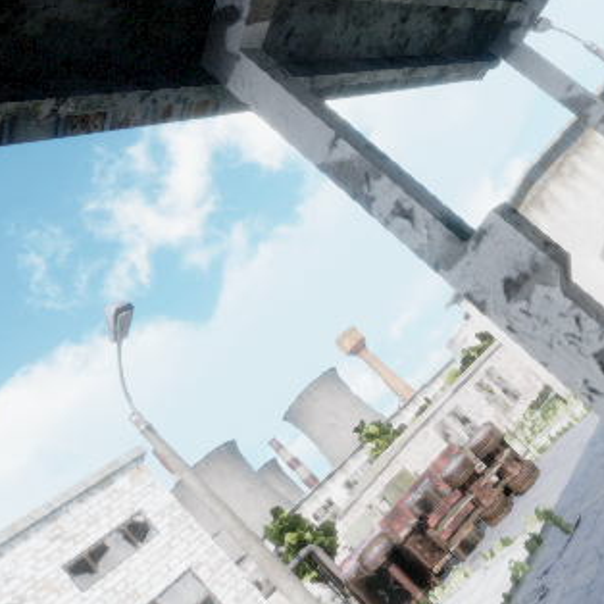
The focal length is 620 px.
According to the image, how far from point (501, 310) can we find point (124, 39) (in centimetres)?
381

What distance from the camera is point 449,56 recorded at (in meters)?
9.76

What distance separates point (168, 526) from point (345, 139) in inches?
752

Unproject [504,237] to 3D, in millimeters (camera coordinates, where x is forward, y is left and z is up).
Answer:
(4589, -1588, 500)

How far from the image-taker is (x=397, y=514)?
2822 cm

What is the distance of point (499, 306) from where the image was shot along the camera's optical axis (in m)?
4.82

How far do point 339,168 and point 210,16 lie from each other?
1.90 meters

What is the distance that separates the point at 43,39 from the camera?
4.81 metres

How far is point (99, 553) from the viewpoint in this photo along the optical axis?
1029 inches

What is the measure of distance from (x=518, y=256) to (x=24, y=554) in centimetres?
1941

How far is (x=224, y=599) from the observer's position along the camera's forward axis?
20424 mm

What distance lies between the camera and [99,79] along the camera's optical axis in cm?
526

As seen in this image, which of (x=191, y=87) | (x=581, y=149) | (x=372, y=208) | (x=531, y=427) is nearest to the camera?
(x=372, y=208)

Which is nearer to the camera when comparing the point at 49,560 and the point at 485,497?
the point at 49,560

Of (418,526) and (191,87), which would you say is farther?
(418,526)

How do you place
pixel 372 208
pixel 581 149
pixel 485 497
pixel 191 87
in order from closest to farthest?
pixel 372 208
pixel 191 87
pixel 485 497
pixel 581 149

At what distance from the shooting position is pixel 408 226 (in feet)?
16.8

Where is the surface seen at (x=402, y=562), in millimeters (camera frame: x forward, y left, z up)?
(22979, -3944, -9842)

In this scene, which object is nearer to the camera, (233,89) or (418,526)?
(233,89)

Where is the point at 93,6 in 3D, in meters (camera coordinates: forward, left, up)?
(4.91, 1.54, 2.24)

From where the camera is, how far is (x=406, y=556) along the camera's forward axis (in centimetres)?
2305

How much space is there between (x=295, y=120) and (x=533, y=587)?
12.9 m

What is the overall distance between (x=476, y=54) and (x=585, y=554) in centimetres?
1039
